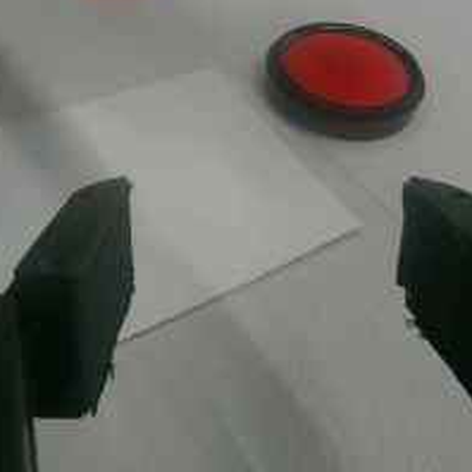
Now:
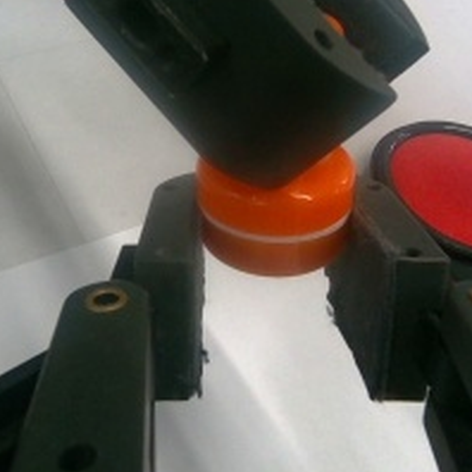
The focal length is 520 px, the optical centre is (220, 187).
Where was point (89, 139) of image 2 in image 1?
[43, 49]
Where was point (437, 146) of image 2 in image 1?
[325, 40]
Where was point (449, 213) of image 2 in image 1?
[326, 83]
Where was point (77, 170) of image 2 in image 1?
[32, 70]
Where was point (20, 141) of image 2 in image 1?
out of view
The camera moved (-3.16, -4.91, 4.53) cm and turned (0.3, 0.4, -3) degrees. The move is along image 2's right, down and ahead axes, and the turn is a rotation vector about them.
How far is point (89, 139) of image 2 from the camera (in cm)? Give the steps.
In image 1: (43, 49)
Lens distortion: small
Corrected for the turn = (43, 49) rotated by (-0.3, -0.4, 3) degrees = (47, 42)
Parallax in y = 42 - 139 = -97 px
Pixels from centre = 42 - 187 = -145 px
Depth = (focal length * move down - pixels from centre * move ahead) / parallax = (520 * (-4.91) - (-145) * 4.53) / (-97) = (-2553.2 - (-656.85)) / (-97) = -1896.35 / (-97) = 19.6 cm
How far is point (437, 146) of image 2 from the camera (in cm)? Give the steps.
In image 1: (325, 40)
Lens distortion: small
Corrected for the turn = (325, 40) rotated by (-0.3, -0.4, 3) degrees = (329, 49)
Parallax in x = 329 - 437 = -108 px
Pixels from centre = 329 - 220 = 109 px
Depth = (focal length * move right - pixels from centre * move ahead) / parallax = (520 * (-3.16) - 109 * 4.53) / (-108) = (-1643.2 - 493.77) / (-108) = -2136.97 / (-108) = 19.8 cm
